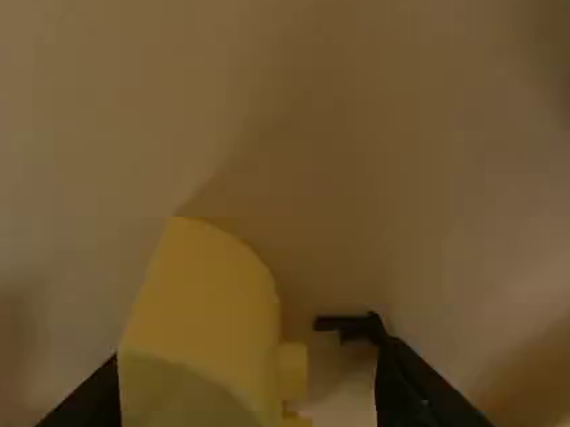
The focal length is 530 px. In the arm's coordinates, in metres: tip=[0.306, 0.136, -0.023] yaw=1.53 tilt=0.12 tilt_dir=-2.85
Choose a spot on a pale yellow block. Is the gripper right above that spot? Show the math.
Pale yellow block: pixel (201, 356)
Going straight down, the gripper lands at: (262, 360)
Gap right in the image ~ -0.006 m
Gap up in the image ~ 0.025 m
Image right, in the arm's axes = (cos(yaw), sin(yaw)) = (cos(1.53), sin(1.53)) = (0.041, 0.999)
Image up, in the arm's axes = (-sin(yaw), cos(yaw)) = (-0.999, 0.041)
Move = gap right * image right + gap up * image up = -0.006 * (0.041, 0.999) + 0.025 * (-0.999, 0.041) = (-0.025, -0.005) m
Target = tip + move = (0.306, 0.136) + (-0.025, -0.005) = (0.281, 0.131) m
Distance to move = sqrt((-0.025)**2 + (-0.005)**2) = 0.025 m
Lined up (within 0.02 m)? 0.025 >= 0.02, so no
